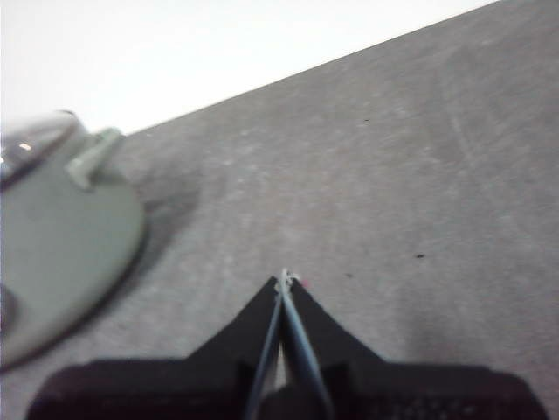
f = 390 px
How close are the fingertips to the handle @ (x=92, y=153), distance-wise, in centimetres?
The gap is 26.7cm.
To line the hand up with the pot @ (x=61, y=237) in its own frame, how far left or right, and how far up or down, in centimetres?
It's 17.9cm left and 6.3cm down.
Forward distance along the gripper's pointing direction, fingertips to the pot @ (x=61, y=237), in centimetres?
About 17.2cm along the axis.
